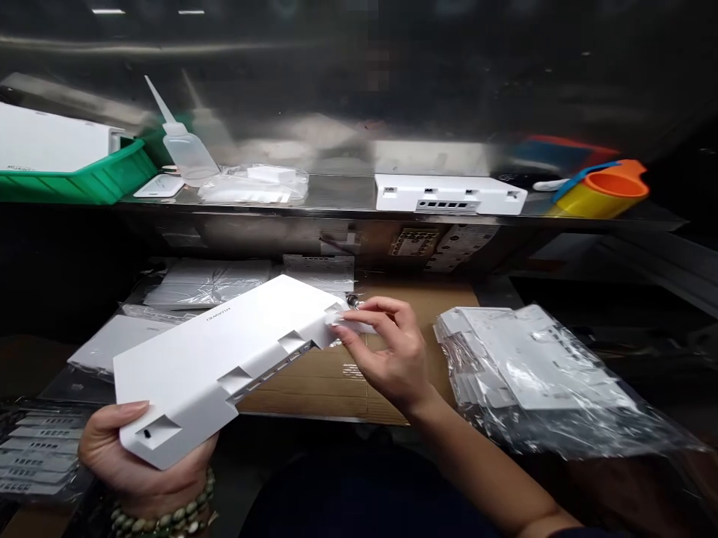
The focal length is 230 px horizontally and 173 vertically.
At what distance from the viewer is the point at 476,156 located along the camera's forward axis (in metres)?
0.46

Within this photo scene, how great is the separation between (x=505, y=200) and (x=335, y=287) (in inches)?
18.31

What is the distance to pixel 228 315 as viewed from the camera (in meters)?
0.28

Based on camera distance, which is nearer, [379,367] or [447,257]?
[379,367]

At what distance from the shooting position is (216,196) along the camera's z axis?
0.38 metres

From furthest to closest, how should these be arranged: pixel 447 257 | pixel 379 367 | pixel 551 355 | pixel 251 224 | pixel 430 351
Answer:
pixel 251 224 → pixel 447 257 → pixel 430 351 → pixel 551 355 → pixel 379 367

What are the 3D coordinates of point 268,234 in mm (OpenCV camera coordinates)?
(-317, -161, 791)

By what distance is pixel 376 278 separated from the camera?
0.78 m

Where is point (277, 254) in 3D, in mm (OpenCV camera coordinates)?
(-263, -63, 728)

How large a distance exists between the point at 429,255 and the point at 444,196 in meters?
0.36

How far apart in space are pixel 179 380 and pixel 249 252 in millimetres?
610

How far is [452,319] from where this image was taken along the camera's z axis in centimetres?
51.8

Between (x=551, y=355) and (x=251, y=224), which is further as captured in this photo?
(x=251, y=224)

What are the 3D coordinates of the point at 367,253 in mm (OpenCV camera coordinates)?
(25, -63, 742)

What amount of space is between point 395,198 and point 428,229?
0.26 metres

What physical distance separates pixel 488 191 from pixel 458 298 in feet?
1.52

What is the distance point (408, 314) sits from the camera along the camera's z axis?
0.24 m

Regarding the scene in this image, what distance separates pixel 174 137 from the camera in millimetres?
347

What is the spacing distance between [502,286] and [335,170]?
0.69 m

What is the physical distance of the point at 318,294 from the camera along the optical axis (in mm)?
288

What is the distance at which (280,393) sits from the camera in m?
0.48

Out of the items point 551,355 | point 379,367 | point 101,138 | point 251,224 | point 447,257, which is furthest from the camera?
point 251,224

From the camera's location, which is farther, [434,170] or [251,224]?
[251,224]
